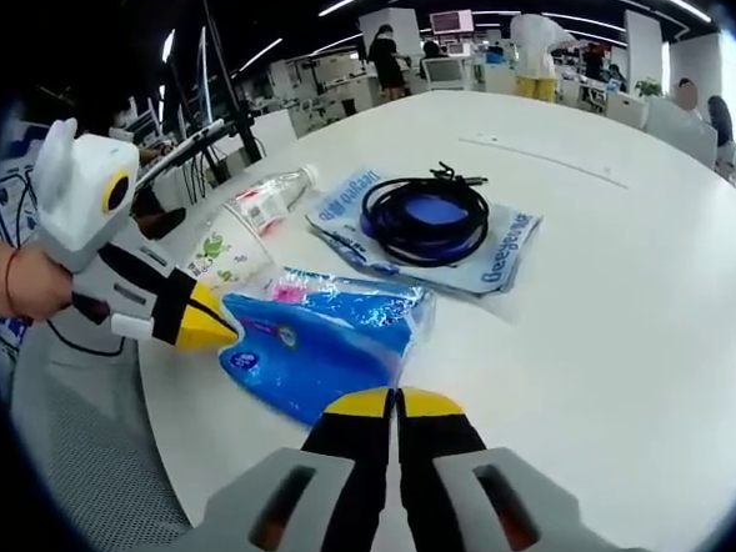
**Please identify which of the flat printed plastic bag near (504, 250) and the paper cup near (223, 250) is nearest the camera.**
The flat printed plastic bag.

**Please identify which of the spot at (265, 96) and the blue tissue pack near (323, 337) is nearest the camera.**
The blue tissue pack near (323, 337).

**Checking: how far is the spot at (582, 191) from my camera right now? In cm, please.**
About 22.8 centimetres.

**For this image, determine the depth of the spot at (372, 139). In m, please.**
About 0.481 metres.

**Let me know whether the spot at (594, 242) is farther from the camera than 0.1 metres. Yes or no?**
Yes.

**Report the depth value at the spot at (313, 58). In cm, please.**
About 392.9 centimetres.

